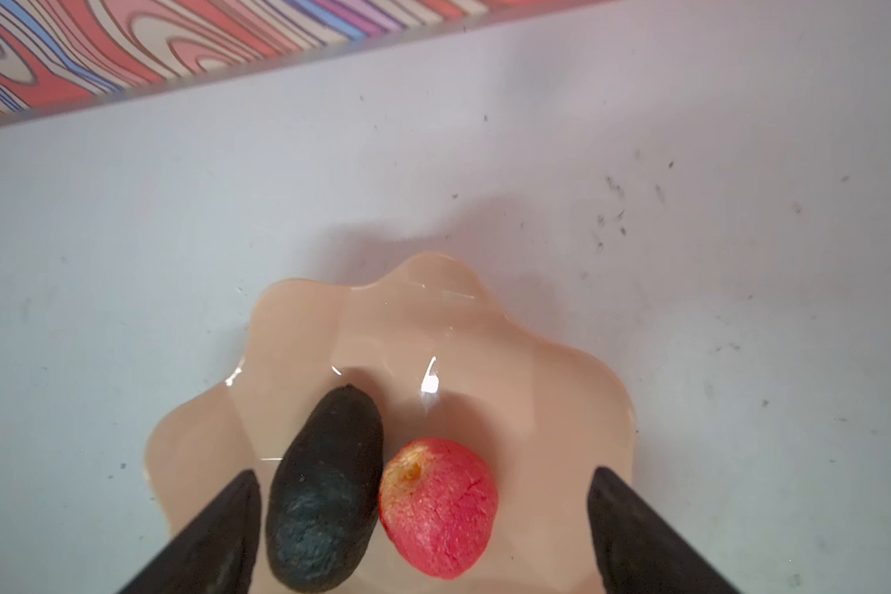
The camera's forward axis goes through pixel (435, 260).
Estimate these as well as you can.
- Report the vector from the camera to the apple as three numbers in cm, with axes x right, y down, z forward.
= (0.8, 9.6, 17.6)
